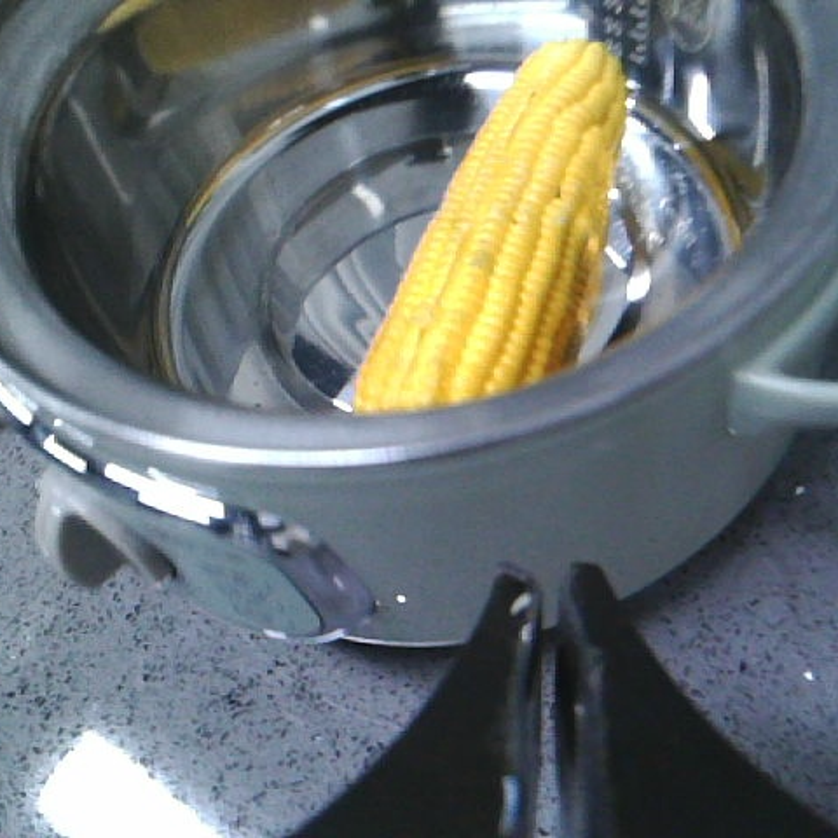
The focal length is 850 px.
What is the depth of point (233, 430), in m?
0.166
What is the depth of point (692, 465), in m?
0.198
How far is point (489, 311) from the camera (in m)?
0.219
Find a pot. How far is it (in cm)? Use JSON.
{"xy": [212, 175], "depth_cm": 29.6}
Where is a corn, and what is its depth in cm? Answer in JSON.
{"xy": [500, 287], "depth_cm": 22.3}
